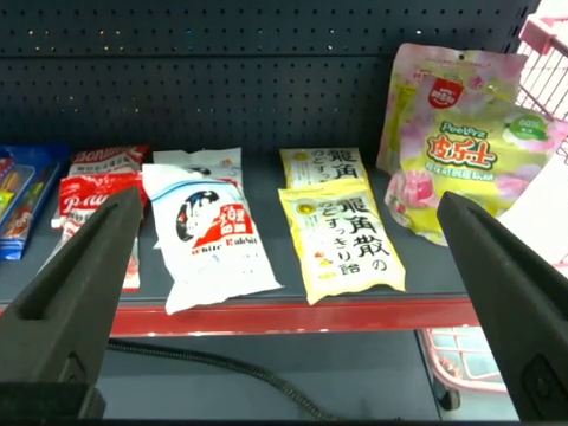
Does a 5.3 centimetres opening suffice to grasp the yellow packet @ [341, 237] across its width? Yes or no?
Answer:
No
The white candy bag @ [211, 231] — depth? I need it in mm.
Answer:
Approx. 458 millimetres
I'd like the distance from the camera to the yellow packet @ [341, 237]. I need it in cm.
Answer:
Approx. 48.4 centimetres
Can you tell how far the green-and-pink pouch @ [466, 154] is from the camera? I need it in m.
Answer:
Approx. 0.439 metres
